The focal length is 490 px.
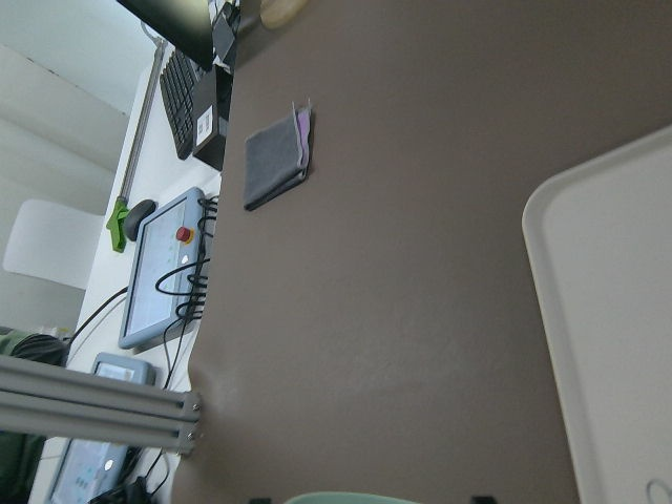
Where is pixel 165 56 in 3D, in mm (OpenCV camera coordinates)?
(-538, -625, 1533)

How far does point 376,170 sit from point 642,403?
34.6 cm

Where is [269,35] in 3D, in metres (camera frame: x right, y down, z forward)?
(-0.119, -0.389, 0.863)

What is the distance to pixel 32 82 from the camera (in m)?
2.09

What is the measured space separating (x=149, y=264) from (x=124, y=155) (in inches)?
23.16

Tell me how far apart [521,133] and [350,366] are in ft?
0.89

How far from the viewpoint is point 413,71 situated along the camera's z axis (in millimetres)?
577

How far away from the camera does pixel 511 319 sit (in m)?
0.39

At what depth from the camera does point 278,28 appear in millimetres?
847

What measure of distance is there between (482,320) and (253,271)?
0.33 m

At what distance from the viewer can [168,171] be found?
1205 mm

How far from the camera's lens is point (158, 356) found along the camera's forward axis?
902mm

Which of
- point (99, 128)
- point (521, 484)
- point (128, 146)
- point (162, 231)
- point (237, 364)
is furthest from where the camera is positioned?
point (99, 128)

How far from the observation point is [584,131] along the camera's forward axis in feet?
1.33

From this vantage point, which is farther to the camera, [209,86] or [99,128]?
[99,128]

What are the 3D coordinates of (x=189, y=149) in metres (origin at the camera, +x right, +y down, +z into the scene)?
(-0.343, -0.246, 1.141)

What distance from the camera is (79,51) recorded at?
219.3 centimetres

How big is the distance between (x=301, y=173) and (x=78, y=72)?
2013mm

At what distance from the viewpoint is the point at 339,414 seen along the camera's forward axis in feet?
1.53

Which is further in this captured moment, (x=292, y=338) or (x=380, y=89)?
(x=380, y=89)

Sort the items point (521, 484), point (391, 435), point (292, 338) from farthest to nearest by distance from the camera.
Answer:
1. point (292, 338)
2. point (391, 435)
3. point (521, 484)

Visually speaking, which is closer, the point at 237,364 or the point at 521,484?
the point at 521,484

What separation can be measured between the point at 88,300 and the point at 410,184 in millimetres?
1038
